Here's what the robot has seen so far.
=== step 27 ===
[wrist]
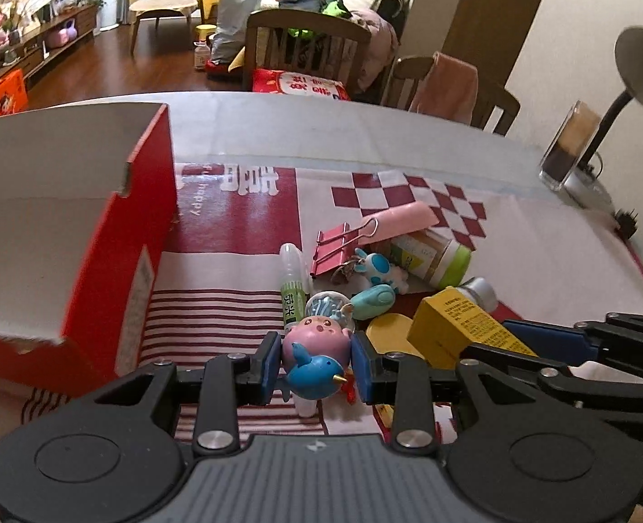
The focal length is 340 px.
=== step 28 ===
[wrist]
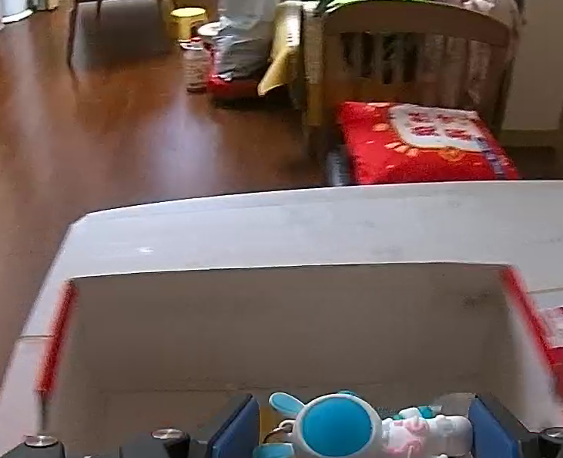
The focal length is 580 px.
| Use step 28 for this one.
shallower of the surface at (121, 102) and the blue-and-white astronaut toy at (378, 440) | the blue-and-white astronaut toy at (378, 440) |
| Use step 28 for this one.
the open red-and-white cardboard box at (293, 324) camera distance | 37 centimetres |
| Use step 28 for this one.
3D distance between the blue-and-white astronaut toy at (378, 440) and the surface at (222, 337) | 24 centimetres |
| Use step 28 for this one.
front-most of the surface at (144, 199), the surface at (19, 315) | the surface at (19, 315) |
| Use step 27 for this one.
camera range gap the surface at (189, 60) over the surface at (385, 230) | 207 centimetres |
